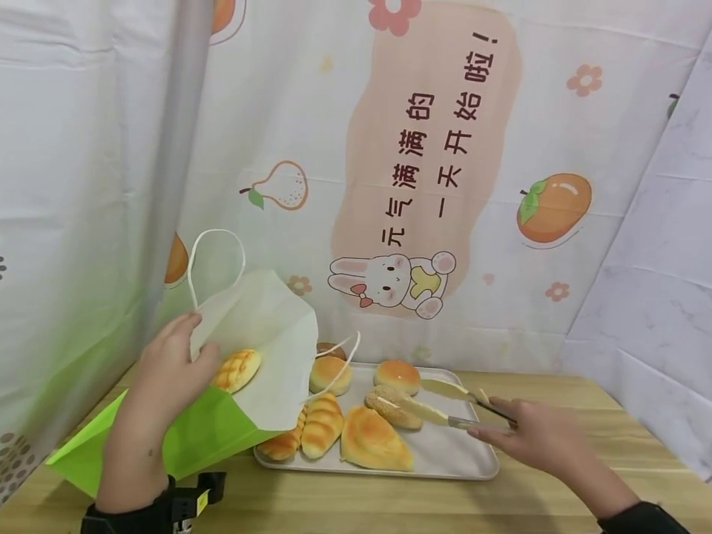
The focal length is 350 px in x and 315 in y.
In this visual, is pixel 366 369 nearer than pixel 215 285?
No

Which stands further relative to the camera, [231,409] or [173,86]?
[173,86]

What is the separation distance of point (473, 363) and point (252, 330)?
18.90 inches

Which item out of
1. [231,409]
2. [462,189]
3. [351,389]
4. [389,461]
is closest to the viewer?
[231,409]

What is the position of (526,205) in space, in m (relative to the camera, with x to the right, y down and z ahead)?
(0.317, -0.127, 0.644)

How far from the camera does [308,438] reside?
1.738ft

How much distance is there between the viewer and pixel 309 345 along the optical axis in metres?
0.563

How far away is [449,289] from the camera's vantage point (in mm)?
698

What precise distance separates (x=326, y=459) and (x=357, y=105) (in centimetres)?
61.4

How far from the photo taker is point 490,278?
688 millimetres

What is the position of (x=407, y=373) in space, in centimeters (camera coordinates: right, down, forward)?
(10.1, 23.2, 68.2)

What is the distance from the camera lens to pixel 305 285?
674 millimetres

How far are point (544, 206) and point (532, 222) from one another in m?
0.036

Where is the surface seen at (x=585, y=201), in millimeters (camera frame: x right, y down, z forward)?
(424, -135, 641)

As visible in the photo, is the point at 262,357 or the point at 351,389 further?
the point at 351,389

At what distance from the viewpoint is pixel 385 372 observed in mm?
701

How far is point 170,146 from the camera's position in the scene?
561mm

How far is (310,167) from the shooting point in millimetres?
591

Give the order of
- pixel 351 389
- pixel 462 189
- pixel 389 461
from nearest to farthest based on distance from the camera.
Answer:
pixel 389 461
pixel 462 189
pixel 351 389

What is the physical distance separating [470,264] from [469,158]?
8.61 inches

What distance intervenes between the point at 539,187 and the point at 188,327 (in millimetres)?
623

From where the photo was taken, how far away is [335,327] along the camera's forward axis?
72.4 centimetres

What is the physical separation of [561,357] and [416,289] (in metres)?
0.386
